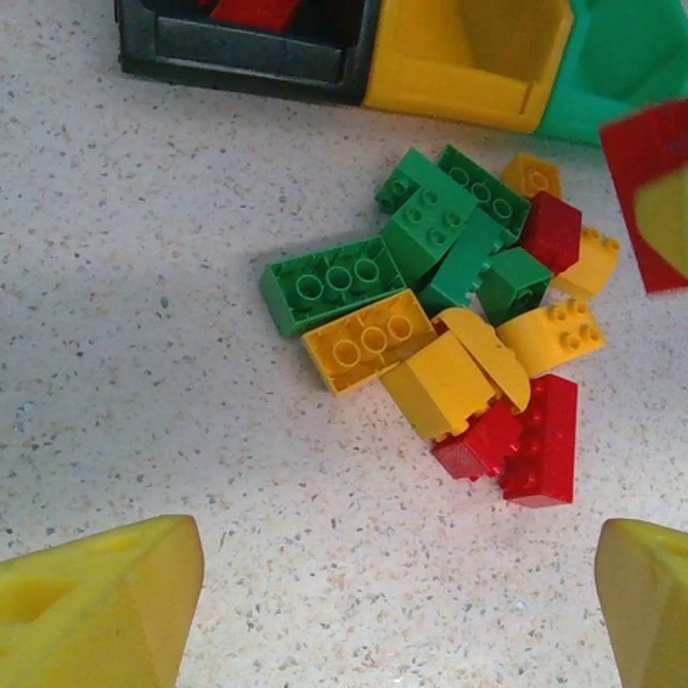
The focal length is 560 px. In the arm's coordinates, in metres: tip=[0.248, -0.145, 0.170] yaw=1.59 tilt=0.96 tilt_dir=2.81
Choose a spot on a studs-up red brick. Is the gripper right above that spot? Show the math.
Studs-up red brick: at (538, 479)
Going straight down, the gripper lands at: (228, 565)
Offset right in the picture ≈ 0.136 m
Offset up in the picture ≈ 0.041 m
Picture right, in the arm's axes = (cos(yaw), sin(yaw)) = (cos(1.59), sin(1.59)) = (-0.019, 1.000)
Picture up, in the arm's axes = (-sin(yaw), cos(yaw)) = (-1.000, -0.019)
Move = offset right · picture right + offset up · picture up = 0.136 · (-0.019, 1.000) + 0.041 · (-1.000, -0.019) = (-0.044, 0.135) m
New position = tip + move = (0.248, -0.145) + (-0.044, 0.135) = (0.204, -0.010) m
Distance to move = √((-0.044)² + 0.135²) = 0.142 m
Lined up (within 0.02 m)? 0.142 ≥ 0.02, so no
